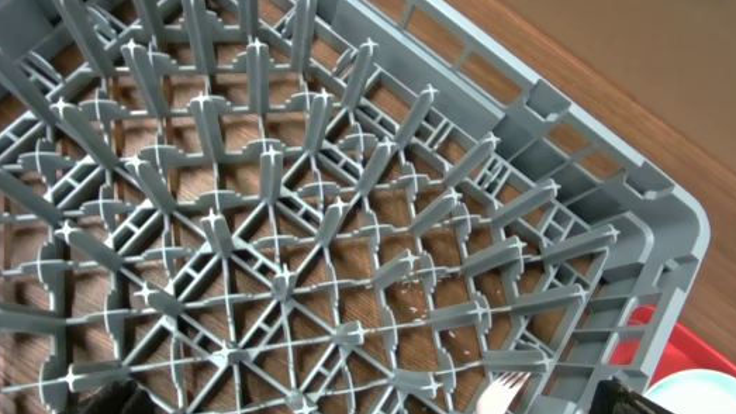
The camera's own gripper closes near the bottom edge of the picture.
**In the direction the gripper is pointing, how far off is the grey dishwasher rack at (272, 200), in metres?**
0.244 m

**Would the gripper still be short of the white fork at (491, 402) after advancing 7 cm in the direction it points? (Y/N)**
Y

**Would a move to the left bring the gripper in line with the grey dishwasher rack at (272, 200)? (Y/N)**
Y

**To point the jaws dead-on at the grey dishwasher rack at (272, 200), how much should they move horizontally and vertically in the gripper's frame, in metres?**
left by 0.072 m and down by 0.047 m

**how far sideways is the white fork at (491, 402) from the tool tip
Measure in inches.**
right by 3.5 in

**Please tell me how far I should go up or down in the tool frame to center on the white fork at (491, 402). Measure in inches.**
down by 6.9 in

